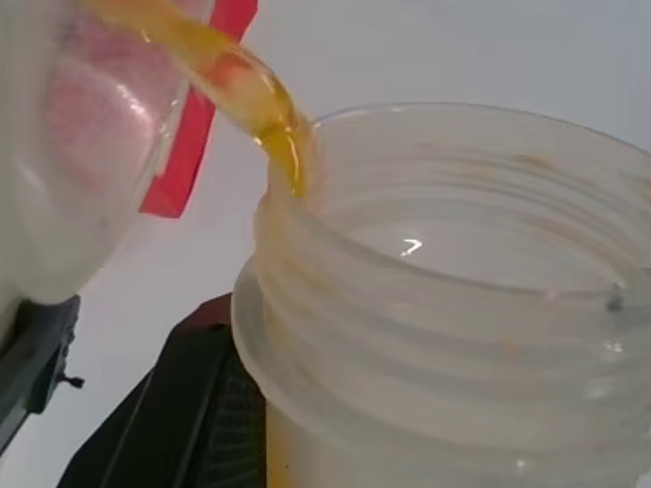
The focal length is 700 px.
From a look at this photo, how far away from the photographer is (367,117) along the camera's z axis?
0.270 ft

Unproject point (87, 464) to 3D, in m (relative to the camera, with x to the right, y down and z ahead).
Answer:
(-0.020, 0.019, 0.061)

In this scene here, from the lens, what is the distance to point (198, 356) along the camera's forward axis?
0.240ft

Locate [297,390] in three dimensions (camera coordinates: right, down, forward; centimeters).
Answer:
(-0.3, 1.4, 6.7)

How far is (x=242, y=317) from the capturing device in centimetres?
7.1

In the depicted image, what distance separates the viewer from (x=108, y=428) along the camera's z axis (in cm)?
6.5

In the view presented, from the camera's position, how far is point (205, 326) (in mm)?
77

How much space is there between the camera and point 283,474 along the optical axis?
7.7 cm

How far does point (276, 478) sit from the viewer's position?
7.8 cm

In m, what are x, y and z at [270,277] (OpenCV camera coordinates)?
(-0.005, 0.003, 0.067)

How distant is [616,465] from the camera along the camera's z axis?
6.5 centimetres

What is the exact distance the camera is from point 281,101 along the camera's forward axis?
0.07 metres
